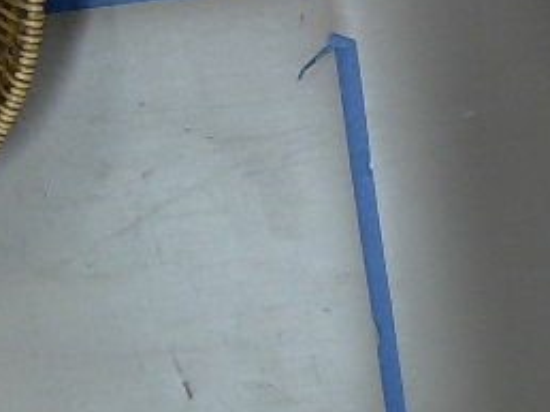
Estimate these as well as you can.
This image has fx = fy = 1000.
the spot at pixel (52, 244) camera depth	0.49 m
the spot at pixel (128, 378) range from camera	0.50 m
the spot at pixel (207, 109) distance to camera	0.46 m
camera-to-spot at pixel (548, 361) distance	0.47 m
